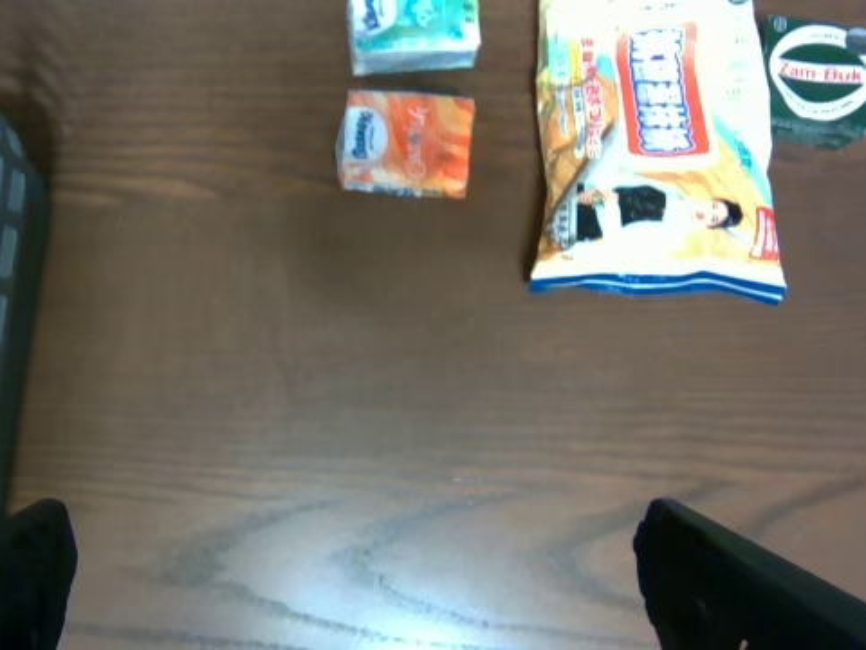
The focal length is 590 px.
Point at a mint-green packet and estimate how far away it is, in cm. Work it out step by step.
Pixel: (410, 35)
Opposite edges: (350, 37), (480, 37)
Apparent size = 480 - 350 = 130 px
Actual size ≈ 7.3 cm
Depth = focal length · actual size / apparent size = 590 · 7.3 / 130 = 33.1 cm
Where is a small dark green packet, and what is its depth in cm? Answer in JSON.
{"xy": [819, 53], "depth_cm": 32.2}
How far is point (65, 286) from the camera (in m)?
0.35
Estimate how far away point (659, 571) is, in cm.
8.7
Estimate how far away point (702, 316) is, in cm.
33.3
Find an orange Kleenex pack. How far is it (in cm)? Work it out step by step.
Pixel: (406, 129)
Opposite edges: (337, 138), (470, 149)
Apparent size = √((470 - 337)² + (149 - 138)²) = 133 px
Actual size ≈ 7.4 cm
Depth = focal length · actual size / apparent size = 590 · 7.4 / 133 = 32.8 cm
